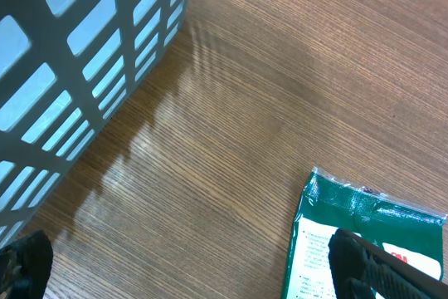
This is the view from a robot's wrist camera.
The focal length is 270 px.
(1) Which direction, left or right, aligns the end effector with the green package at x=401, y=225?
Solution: right
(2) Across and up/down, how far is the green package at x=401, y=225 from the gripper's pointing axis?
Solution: 18.7 cm to the right, 9.3 cm down
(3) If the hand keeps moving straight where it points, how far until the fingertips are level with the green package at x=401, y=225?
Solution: 11.5 cm
